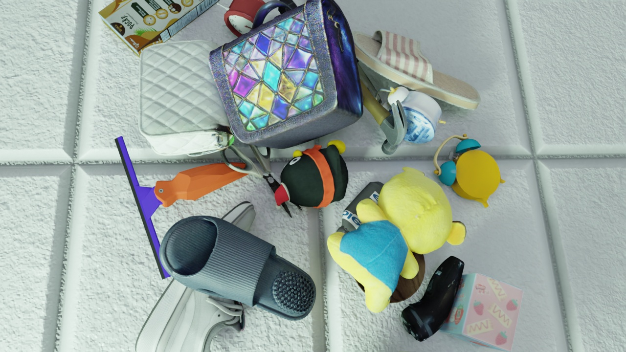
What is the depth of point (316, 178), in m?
0.662
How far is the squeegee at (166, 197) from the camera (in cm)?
71.6
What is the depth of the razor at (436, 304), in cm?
69.6
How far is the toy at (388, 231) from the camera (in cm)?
67.9
